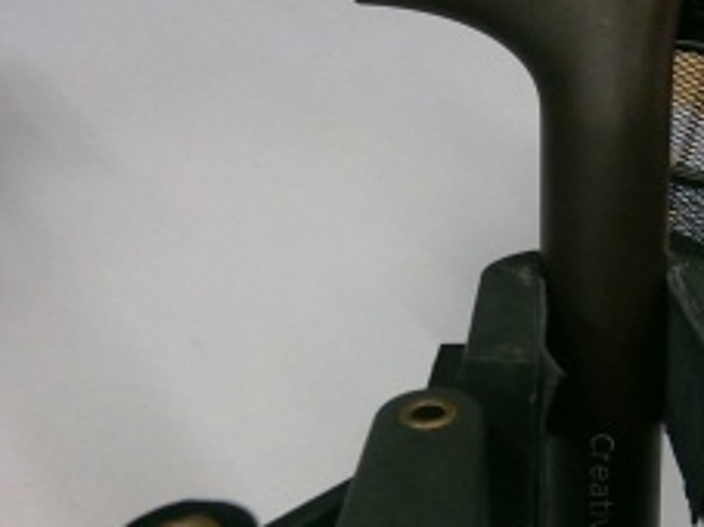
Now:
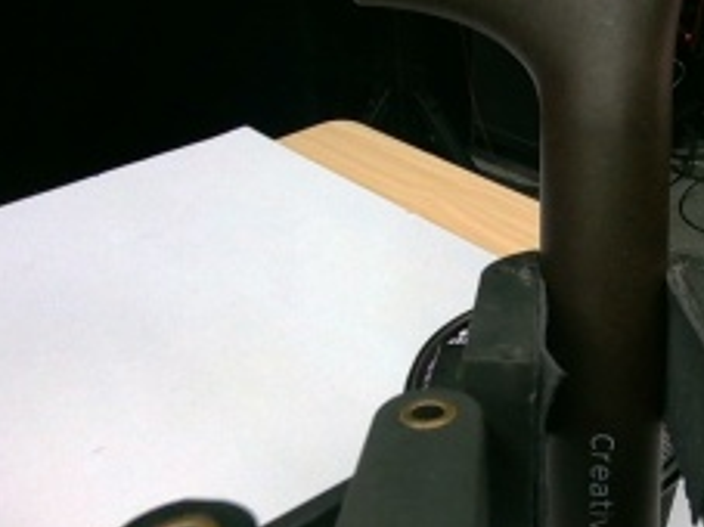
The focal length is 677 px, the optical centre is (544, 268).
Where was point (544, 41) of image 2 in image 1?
on the gripper
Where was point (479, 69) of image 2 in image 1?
out of view
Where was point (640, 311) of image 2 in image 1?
on the gripper
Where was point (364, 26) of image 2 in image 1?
out of view
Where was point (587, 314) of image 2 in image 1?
on the gripper
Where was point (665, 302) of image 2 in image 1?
on the gripper
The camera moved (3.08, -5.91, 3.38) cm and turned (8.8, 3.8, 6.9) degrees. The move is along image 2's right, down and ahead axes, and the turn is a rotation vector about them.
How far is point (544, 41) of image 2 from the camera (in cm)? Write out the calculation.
In image 1: it moves with the camera, so can't triangulate
Depth by eye ~ 7.5 cm
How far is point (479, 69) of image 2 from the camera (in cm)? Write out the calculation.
In image 1: out of view, so can't triangulate
Depth by eye ~ 178.2 cm
